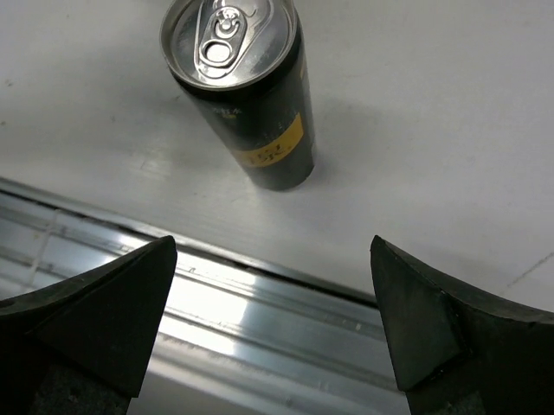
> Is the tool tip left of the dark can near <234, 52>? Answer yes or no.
no
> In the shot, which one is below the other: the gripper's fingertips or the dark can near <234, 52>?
the gripper's fingertips
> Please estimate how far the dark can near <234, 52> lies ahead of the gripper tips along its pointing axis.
44 millimeters
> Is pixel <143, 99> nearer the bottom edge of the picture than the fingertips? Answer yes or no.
no
